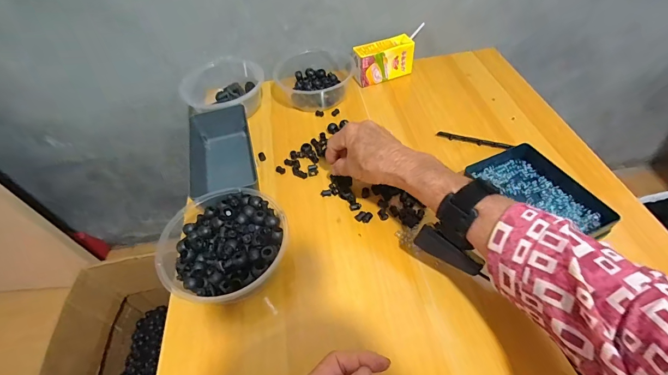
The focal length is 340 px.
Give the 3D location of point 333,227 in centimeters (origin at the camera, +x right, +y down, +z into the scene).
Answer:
(-0.1, 5.2, 44.4)

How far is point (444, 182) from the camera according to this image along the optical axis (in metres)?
0.330

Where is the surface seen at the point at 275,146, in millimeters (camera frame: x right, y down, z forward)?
(-97, -68, 554)

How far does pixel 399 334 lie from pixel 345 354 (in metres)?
0.086

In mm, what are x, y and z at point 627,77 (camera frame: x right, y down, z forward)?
(706, -265, 814)

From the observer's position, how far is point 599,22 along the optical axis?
0.690 metres

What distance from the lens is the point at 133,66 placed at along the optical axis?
0.633 m

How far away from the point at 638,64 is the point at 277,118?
846 millimetres

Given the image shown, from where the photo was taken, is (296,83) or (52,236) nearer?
(296,83)

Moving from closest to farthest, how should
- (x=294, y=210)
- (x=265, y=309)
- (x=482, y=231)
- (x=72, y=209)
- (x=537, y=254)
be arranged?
(x=537, y=254)
(x=482, y=231)
(x=265, y=309)
(x=294, y=210)
(x=72, y=209)

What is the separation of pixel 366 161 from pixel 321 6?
37.3 cm

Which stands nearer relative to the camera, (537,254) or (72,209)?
(537,254)

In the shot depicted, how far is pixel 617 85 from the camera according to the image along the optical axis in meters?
0.827

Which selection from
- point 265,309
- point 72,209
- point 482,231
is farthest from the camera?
point 72,209

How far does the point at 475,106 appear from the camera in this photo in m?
0.583

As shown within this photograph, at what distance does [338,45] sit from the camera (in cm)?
64.1

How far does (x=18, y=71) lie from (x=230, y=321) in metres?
0.626

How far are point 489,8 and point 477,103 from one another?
0.206 meters

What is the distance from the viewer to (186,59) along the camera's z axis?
64.3cm

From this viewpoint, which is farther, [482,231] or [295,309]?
[295,309]

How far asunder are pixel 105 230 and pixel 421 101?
0.985 metres

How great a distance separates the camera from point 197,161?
1.644 feet

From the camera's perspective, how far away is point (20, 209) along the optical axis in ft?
2.332
